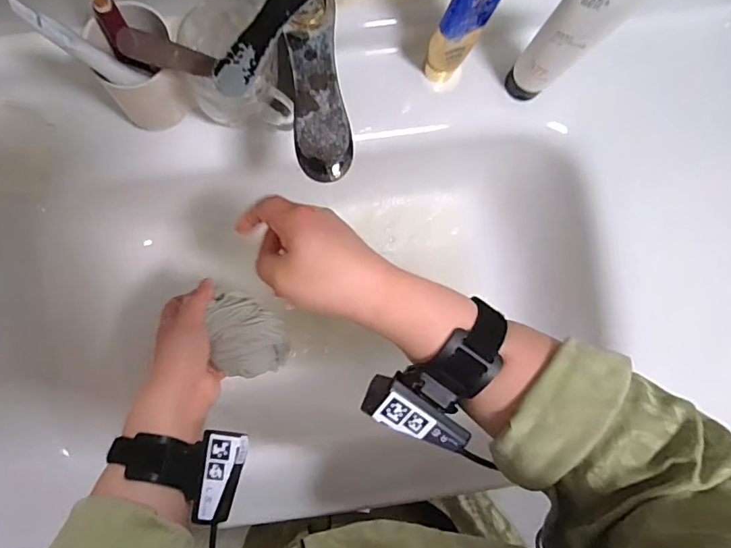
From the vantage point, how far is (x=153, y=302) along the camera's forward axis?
553 millimetres

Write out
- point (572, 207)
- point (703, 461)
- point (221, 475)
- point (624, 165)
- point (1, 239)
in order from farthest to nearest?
1. point (624, 165)
2. point (572, 207)
3. point (1, 239)
4. point (221, 475)
5. point (703, 461)

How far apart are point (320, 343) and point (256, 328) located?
14.5 centimetres

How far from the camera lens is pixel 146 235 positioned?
54.5 cm

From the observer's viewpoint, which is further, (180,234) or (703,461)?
(180,234)

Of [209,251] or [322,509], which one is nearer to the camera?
[322,509]

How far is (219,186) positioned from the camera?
0.584m

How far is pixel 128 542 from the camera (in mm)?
304

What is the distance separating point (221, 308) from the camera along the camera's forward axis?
46.3 cm

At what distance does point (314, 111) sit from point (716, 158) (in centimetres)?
47.7

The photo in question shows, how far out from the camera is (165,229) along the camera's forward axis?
0.559 m

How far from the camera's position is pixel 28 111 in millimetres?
423

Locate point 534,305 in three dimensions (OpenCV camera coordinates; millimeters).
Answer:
(183, 38, 578)

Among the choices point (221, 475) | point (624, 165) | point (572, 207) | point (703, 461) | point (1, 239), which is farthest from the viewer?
point (624, 165)

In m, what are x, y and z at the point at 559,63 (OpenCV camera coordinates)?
(0.164, -0.181, 0.471)

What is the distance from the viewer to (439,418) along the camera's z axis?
32.4 cm

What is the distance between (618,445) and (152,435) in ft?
1.029

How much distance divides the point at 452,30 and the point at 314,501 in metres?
0.443

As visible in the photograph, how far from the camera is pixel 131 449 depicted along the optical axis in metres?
0.343

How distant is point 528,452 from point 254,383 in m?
0.332

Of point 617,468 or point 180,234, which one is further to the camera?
point 180,234

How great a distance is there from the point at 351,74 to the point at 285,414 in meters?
0.414

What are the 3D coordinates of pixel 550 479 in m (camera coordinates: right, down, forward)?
(0.109, 0.126, 0.305)
